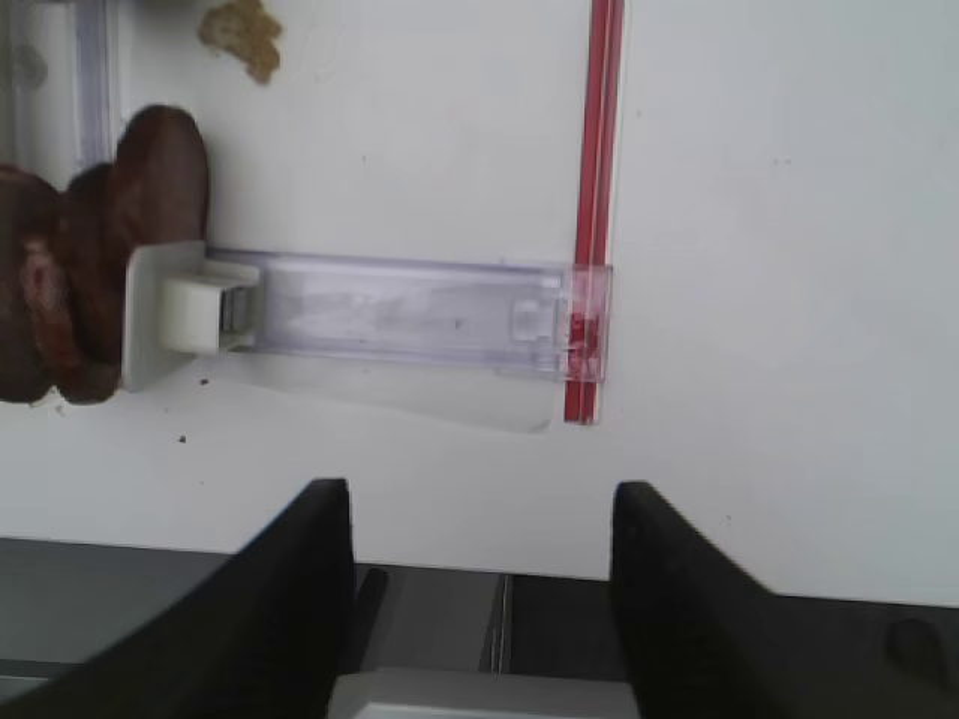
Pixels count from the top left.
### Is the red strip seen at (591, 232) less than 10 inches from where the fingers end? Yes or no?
yes

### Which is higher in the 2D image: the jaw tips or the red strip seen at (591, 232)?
the red strip seen at (591, 232)

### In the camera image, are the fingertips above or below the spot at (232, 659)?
above

